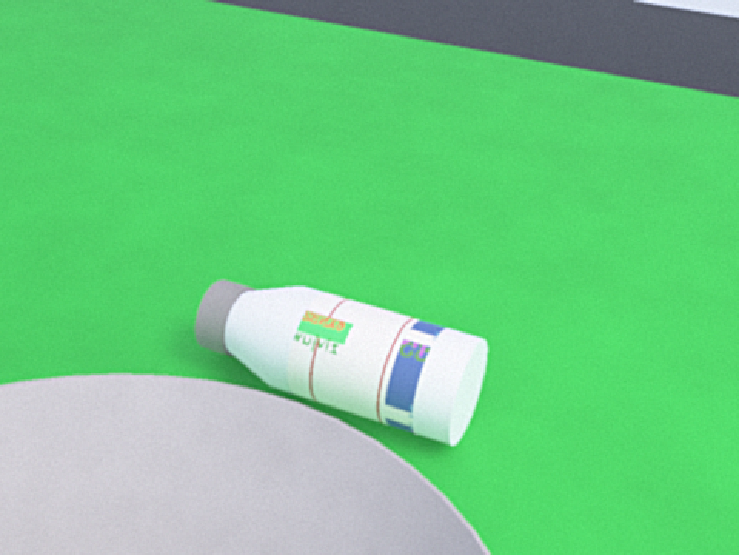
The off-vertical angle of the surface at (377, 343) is 60 degrees.
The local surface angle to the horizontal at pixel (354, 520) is 55 degrees.
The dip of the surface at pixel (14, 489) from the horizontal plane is 52 degrees.
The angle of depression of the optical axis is 32 degrees.
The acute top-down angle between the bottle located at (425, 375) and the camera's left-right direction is 24 degrees.
